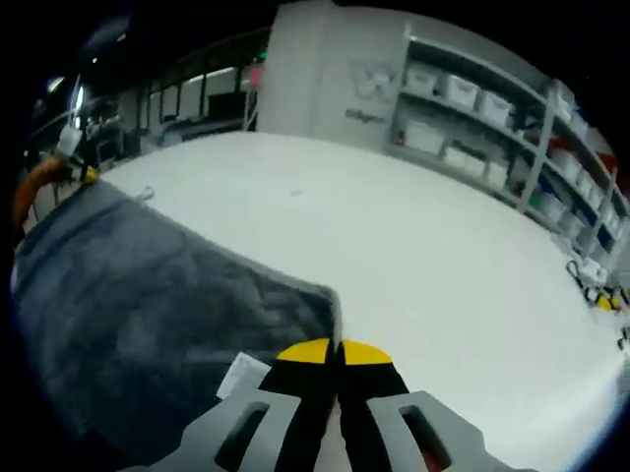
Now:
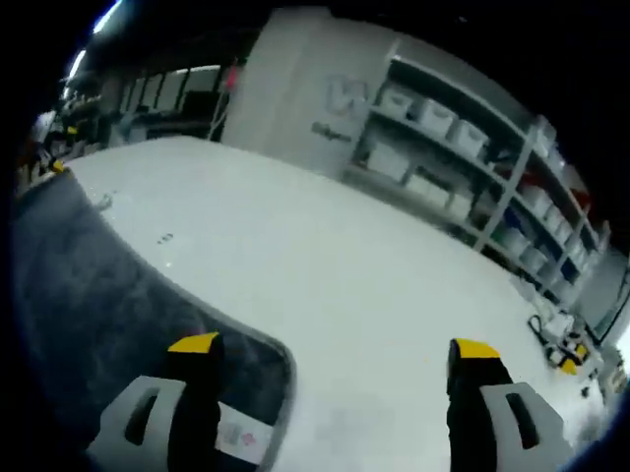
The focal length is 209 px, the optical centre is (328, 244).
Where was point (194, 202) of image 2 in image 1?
[294, 173]
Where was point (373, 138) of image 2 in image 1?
[405, 116]
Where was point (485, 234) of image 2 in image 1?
[523, 201]
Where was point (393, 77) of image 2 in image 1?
[413, 57]
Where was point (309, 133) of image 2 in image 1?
[344, 118]
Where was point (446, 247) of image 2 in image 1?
[491, 205]
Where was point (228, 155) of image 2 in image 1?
[290, 142]
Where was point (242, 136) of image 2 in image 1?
[278, 127]
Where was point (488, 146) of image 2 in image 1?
[514, 113]
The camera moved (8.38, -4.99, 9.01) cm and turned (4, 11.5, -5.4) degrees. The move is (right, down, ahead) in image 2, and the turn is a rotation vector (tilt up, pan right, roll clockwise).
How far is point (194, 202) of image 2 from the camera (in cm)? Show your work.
Match in image 1: (294, 173)
Lens distortion: too large to triangulate
Depth ≈ 27.7 cm
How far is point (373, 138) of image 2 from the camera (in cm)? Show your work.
Match in image 1: (405, 116)
Lens distortion: too large to triangulate
Depth ≈ 202.5 cm
